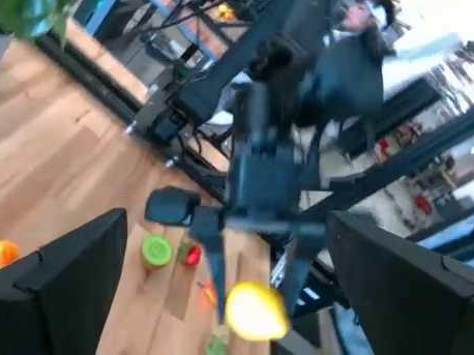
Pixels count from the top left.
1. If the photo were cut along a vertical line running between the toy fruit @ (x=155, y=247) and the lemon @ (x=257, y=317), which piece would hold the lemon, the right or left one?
Right.
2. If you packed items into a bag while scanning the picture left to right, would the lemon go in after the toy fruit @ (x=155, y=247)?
Yes.
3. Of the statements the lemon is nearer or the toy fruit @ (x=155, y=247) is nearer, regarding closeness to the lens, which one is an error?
The toy fruit is nearer.
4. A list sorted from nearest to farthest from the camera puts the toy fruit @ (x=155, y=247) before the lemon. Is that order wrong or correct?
Wrong.
